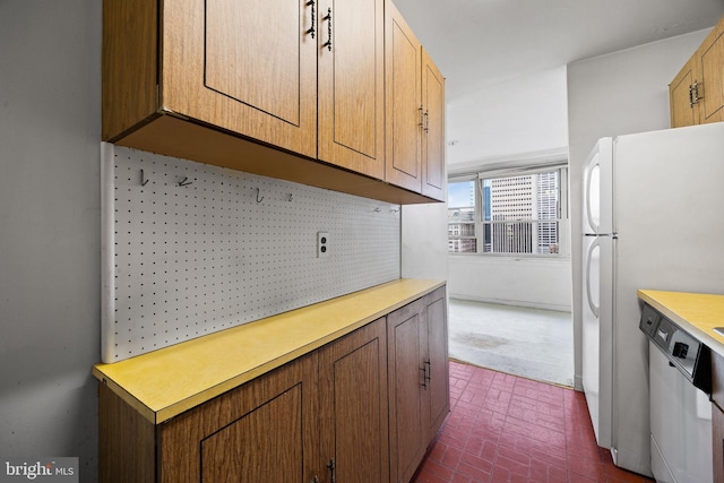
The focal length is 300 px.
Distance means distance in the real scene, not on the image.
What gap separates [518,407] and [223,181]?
8.13ft

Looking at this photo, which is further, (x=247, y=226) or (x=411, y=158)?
(x=411, y=158)

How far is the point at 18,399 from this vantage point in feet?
2.38

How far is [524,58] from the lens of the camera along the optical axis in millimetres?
2506

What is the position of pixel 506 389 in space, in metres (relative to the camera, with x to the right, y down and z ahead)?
(1.19, 1.22, 2.47)

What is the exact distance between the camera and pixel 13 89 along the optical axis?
2.38 ft

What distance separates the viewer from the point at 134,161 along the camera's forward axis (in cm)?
87

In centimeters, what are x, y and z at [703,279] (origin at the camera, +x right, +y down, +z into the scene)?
(168, 19, 148)

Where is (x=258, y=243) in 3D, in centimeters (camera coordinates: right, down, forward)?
(-42, 1, 122)

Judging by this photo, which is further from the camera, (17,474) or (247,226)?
(247,226)

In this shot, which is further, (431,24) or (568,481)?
(431,24)

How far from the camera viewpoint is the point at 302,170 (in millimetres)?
1145

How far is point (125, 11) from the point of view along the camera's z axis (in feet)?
2.44

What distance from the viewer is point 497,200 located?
230 inches

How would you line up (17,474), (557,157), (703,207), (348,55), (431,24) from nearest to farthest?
(17,474) → (348,55) → (703,207) → (431,24) → (557,157)

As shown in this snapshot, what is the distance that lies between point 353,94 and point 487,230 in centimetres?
541

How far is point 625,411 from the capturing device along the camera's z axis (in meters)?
1.62

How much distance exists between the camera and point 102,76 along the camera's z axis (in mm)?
841

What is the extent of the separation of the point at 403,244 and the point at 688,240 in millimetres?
1568

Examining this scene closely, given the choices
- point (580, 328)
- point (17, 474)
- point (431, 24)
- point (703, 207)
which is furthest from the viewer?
point (580, 328)

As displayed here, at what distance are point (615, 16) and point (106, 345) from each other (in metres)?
3.25

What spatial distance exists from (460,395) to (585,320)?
1.09m

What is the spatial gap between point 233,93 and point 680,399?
6.28 feet
